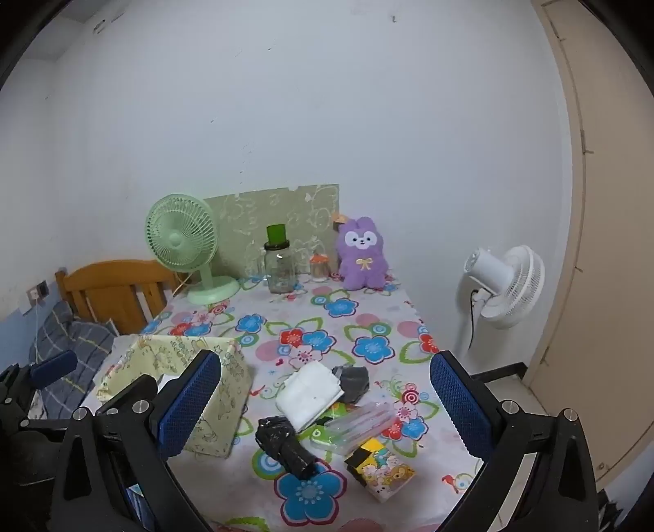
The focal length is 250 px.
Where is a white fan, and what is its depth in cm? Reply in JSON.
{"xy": [511, 281], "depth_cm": 61.7}
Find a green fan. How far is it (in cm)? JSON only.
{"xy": [180, 224], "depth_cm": 53.3}
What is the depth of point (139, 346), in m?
0.34
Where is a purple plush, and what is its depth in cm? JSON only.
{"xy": [359, 244], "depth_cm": 68.9}
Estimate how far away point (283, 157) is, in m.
0.69
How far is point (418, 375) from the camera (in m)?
0.38
